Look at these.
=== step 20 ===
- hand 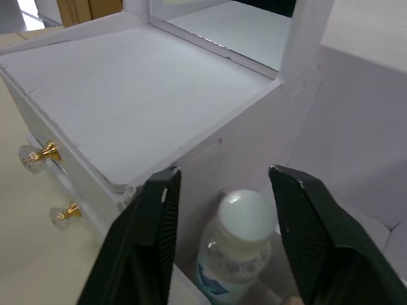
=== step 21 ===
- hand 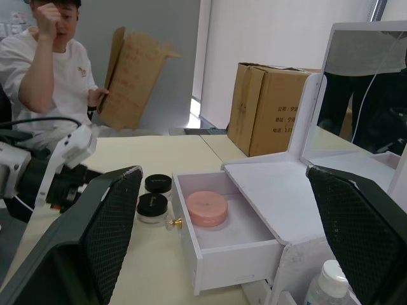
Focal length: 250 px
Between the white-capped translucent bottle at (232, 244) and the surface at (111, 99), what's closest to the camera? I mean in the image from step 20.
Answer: the white-capped translucent bottle at (232, 244)
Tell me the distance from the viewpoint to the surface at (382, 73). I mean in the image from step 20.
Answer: 16 centimeters
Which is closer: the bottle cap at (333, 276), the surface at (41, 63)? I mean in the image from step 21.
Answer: the bottle cap at (333, 276)
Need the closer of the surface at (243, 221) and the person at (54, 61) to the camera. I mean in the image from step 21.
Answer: the surface at (243, 221)
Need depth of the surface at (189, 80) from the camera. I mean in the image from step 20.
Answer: 16 centimeters
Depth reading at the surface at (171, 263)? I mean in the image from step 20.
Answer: 7 centimeters
